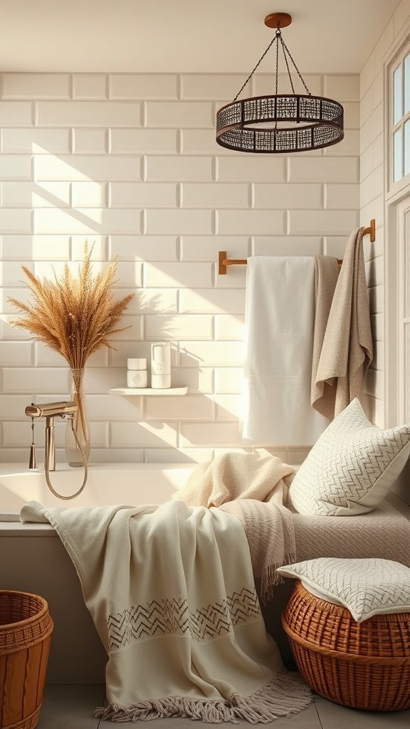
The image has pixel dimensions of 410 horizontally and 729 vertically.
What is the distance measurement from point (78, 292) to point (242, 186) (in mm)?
950

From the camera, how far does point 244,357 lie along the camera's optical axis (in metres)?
3.60

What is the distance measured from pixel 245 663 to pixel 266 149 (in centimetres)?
200

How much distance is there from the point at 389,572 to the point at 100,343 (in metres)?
1.83

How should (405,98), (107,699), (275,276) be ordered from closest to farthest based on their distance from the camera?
(107,699) < (405,98) < (275,276)

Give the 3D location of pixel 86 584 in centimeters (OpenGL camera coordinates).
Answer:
(-37, -69, -232)

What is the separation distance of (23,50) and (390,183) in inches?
68.2

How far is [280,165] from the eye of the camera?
11.8 ft

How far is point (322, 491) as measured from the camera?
2.58 metres

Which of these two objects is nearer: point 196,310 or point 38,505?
point 38,505

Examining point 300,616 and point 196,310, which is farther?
point 196,310

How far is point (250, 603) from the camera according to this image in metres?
2.41

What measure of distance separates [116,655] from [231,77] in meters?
2.68

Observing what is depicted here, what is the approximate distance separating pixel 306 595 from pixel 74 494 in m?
1.41

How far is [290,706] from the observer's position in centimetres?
224

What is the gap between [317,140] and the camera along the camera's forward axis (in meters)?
3.07

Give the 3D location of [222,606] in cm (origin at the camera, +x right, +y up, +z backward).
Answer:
(6, -77, -235)

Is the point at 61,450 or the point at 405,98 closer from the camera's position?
the point at 405,98

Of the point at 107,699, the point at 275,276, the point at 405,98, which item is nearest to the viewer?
the point at 107,699

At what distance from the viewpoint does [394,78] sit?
3057 mm

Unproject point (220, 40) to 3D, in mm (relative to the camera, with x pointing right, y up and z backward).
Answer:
(66, 1402, -3193)

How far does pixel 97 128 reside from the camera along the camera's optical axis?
11.8 ft

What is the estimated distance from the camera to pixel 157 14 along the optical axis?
293 cm
